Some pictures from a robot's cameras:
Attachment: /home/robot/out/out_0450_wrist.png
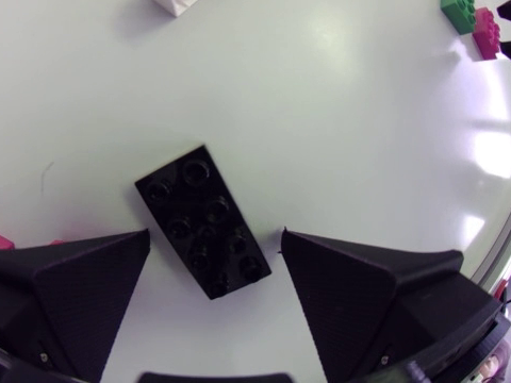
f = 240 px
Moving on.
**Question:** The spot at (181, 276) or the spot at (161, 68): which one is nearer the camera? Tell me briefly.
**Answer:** Looks like the spot at (161, 68).

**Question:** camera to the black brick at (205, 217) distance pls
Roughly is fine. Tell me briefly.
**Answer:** Roughly 106 millimetres.

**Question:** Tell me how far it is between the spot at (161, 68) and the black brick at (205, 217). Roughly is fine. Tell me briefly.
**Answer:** Around 70 millimetres.

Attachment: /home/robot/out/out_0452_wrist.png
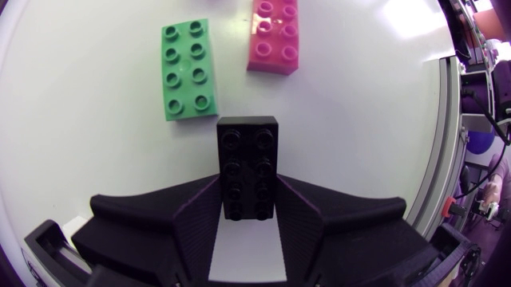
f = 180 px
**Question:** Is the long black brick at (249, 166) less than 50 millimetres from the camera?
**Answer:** No.

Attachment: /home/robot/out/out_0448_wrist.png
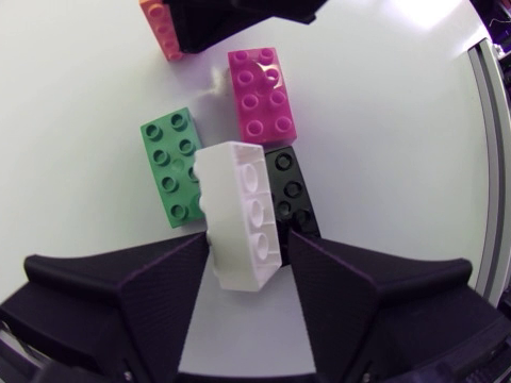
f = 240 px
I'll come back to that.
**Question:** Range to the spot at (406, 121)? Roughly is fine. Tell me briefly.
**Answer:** It's roughly 158 millimetres from the lens.

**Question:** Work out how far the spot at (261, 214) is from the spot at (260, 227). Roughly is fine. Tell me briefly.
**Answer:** Around 7 millimetres.

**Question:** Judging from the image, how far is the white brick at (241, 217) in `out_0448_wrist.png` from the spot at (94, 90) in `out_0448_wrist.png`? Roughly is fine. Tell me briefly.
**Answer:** approx 149 millimetres

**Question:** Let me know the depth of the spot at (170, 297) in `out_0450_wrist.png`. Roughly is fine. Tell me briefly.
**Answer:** Roughly 120 millimetres.

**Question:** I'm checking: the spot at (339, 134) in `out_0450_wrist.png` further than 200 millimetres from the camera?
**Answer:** No.

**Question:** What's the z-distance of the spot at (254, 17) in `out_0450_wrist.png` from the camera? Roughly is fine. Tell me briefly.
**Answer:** About 92 millimetres.

